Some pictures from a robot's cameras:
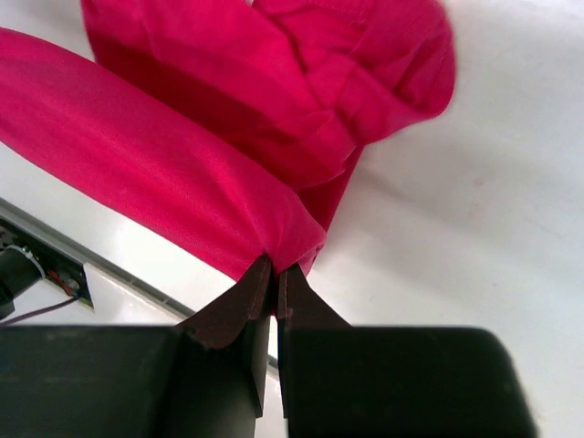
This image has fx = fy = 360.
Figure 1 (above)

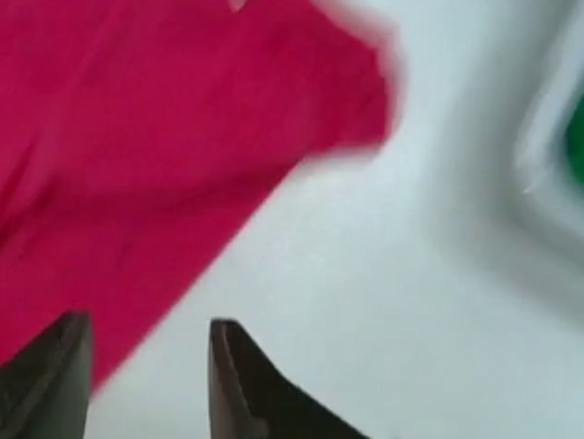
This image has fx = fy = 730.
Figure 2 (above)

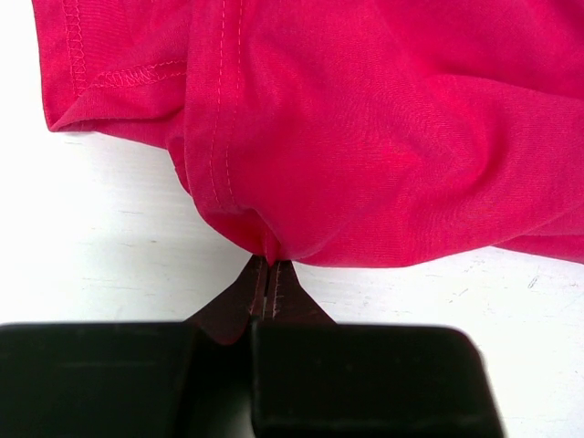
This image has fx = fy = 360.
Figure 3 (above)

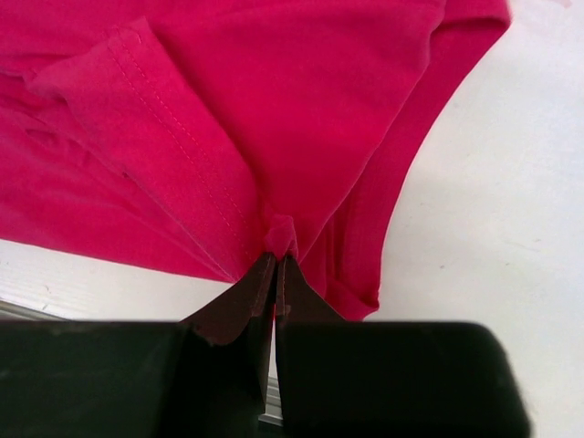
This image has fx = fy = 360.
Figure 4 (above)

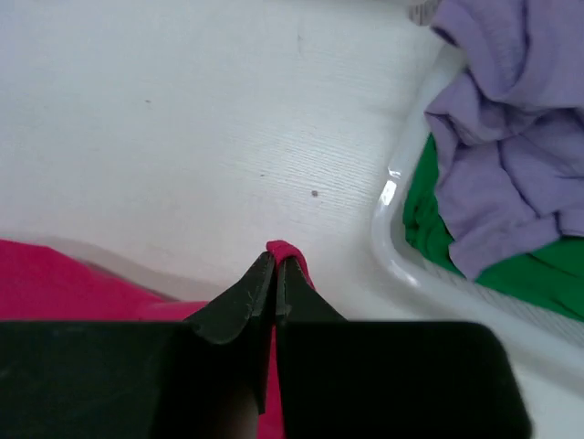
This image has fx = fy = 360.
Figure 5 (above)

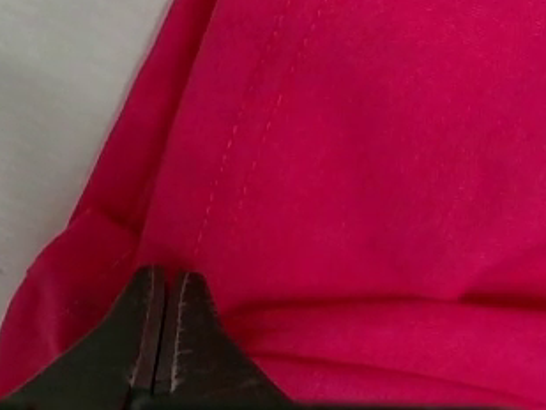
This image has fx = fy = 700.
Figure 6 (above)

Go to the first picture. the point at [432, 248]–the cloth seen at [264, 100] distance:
147 millimetres.
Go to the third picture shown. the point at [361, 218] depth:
152 millimetres.
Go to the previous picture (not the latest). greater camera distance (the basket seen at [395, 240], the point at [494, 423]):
The basket seen at [395, 240].
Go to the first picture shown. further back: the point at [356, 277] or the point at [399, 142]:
The point at [356, 277].
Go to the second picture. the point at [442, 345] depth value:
441 millimetres.
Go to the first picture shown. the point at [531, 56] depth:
162 millimetres.
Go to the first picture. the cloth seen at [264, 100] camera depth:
210 millimetres.
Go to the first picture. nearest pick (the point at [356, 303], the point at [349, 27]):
The point at [349, 27].
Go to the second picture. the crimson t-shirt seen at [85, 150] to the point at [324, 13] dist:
164 millimetres.
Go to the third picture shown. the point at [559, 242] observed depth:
183 millimetres.
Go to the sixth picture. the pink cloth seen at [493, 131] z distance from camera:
153 millimetres.
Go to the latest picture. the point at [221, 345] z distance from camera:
100 millimetres.
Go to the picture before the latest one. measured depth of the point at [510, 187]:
286 millimetres.
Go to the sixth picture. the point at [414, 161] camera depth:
154 millimetres.
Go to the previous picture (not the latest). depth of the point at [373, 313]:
342 millimetres.
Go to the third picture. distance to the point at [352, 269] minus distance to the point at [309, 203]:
53 millimetres.
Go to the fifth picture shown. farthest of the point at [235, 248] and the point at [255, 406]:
The point at [235, 248].
